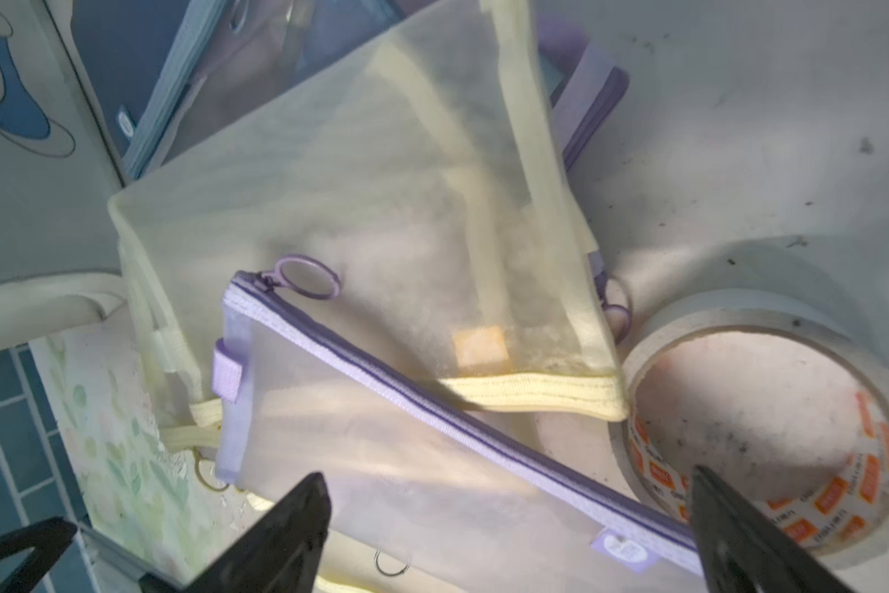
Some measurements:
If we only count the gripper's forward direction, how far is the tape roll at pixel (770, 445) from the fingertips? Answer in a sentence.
Along the tool axis, the tape roll at pixel (770, 445) sits beyond the tool tip by 4.0 centimetres.
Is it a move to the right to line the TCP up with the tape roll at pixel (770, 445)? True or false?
true
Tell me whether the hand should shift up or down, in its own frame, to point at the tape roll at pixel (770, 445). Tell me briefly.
You'd move down.
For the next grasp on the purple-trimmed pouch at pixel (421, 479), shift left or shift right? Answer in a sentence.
The purple-trimmed pouch at pixel (421, 479) lies to the gripper's left.
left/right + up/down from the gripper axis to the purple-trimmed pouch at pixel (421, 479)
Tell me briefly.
You'd move 3.5 centimetres left and 6.3 centimetres down.
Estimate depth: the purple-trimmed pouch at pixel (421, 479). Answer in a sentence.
From the viewpoint of this photo, the purple-trimmed pouch at pixel (421, 479) is 16.5 centimetres away.
